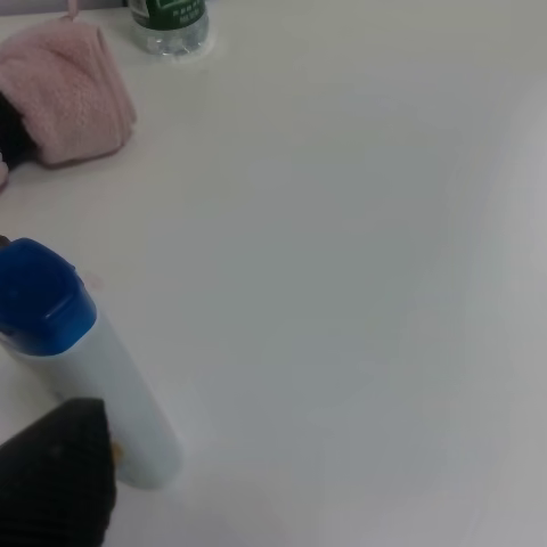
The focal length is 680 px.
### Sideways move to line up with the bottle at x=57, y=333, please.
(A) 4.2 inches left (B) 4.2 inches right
A

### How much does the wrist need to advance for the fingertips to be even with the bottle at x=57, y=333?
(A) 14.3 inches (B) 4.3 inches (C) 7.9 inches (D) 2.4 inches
B

